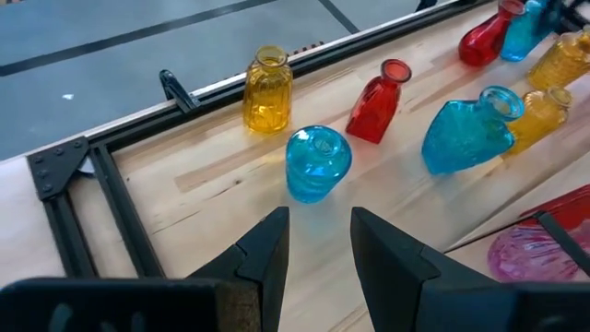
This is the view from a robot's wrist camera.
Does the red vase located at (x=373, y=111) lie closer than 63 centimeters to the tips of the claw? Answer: Yes.
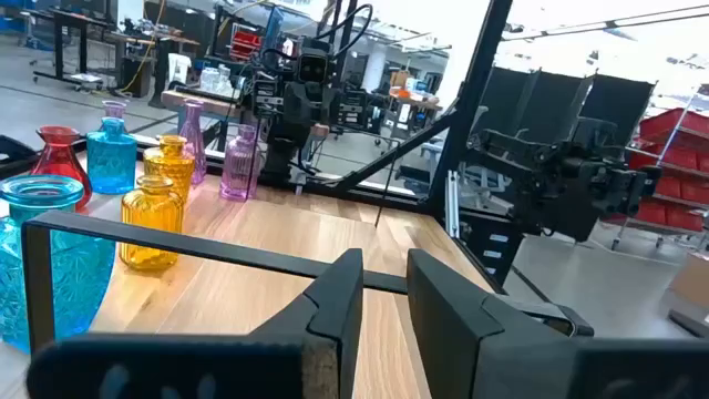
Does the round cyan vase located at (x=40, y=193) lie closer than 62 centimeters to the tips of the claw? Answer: Yes.
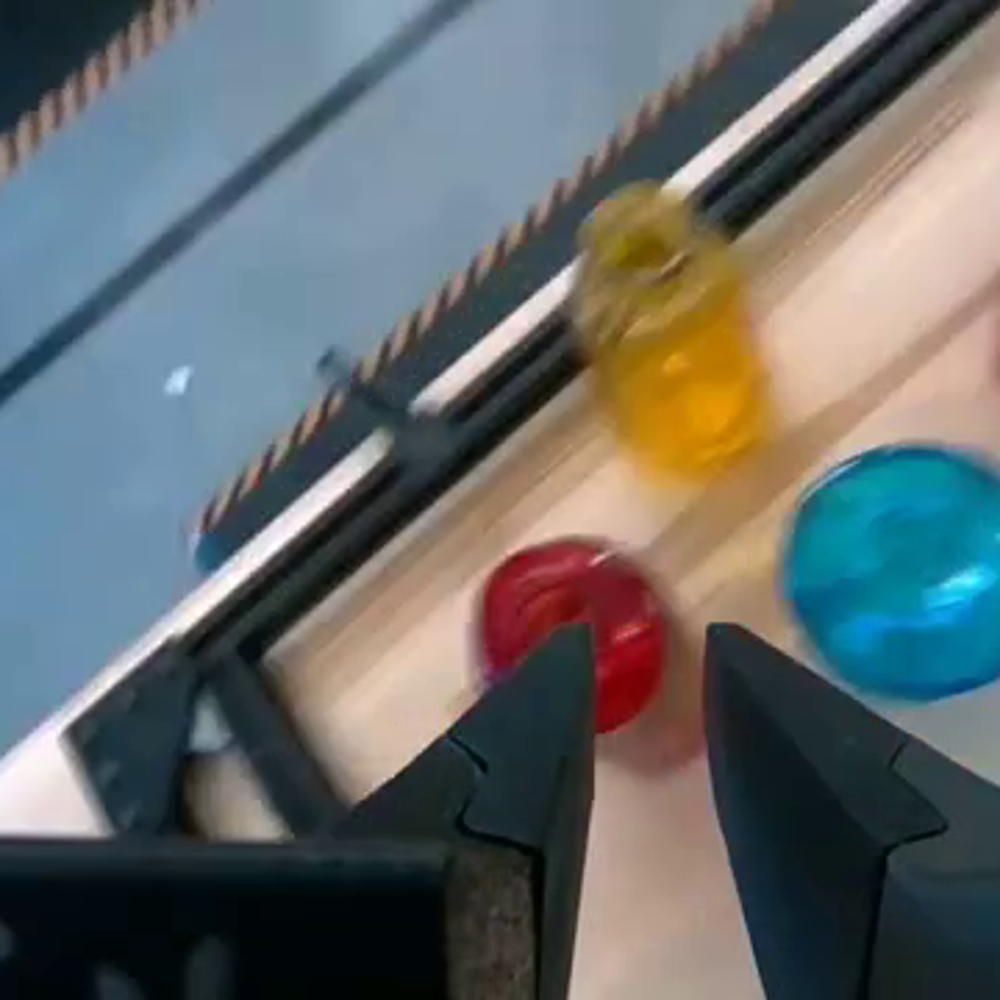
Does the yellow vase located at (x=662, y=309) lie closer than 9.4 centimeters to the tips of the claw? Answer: No.
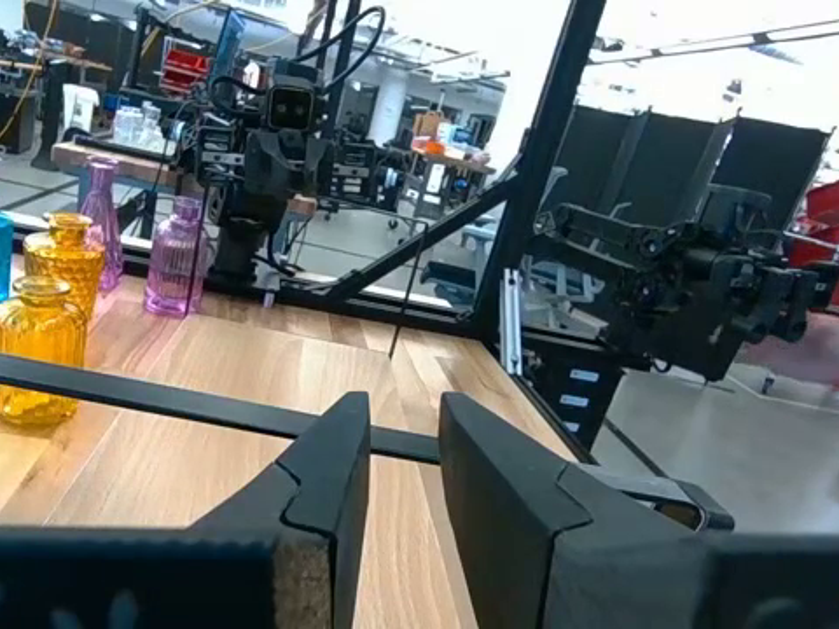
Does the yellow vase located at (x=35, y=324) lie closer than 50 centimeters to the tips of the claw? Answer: Yes.
